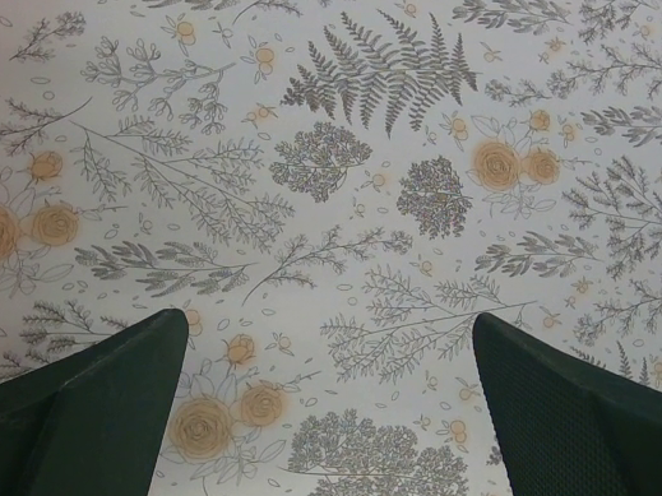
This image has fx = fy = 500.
Tell me the distance between the camera and the point at (269, 380). Answer in millimeters. Format: JSON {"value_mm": 332}
The point at (246, 417) or the point at (484, 186): which one is nearer the camera? Format: JSON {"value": "point at (246, 417)"}
For this image, determine the depth of the point at (551, 402). Answer in millimeters. Format: JSON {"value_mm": 95}
How much distance separates the camera from the point at (628, 262)? Answer in millimeters. Format: JSON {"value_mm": 405}
For the point at (216, 171) and the point at (523, 42), which is farther from the camera? Format: JSON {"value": "point at (523, 42)"}
Based on this photo, what's the distance between the point at (246, 417) and the point at (484, 186)? Answer in millimeters. Format: JSON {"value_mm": 243}
